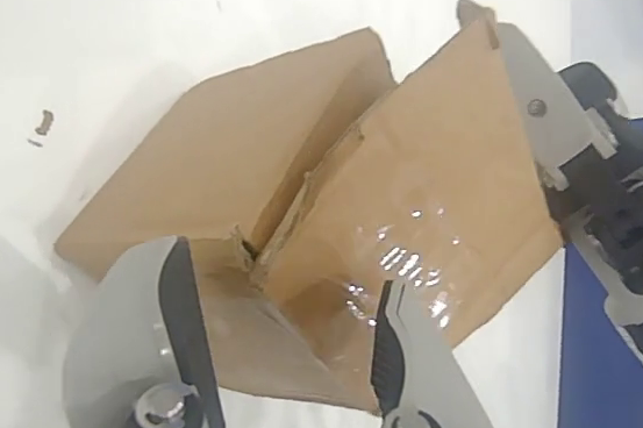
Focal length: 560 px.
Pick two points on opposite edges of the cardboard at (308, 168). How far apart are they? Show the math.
Actual size ≈ 11.6 cm
Edges: (215, 77), (473, 330)
Size in pixels = sqrt((473 - 215)^2 + (330 - 77)^2) = 361 px
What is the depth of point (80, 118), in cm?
17.1
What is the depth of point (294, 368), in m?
0.152
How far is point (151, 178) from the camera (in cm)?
16.4
